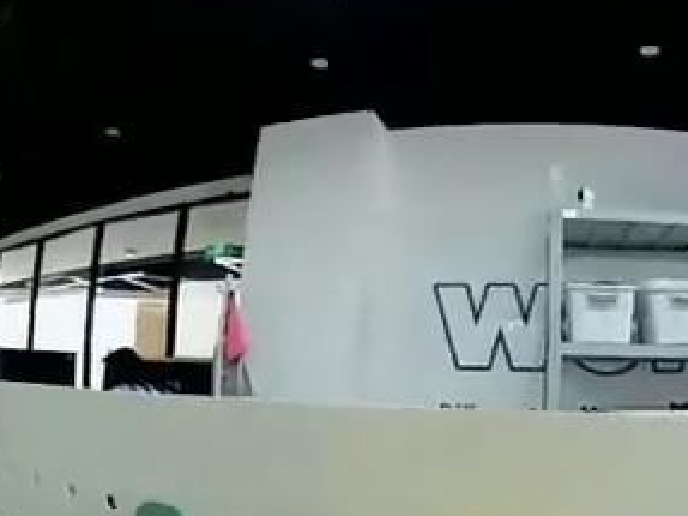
| the spot at pixel (595,262) z-depth (centimeters) | 236 |
| depth to the spot at pixel (154,236) (centimeters) | 403 |
| the spot at pixel (125,212) farther than the spot at pixel (70,356) by (centimeters) | 127 |
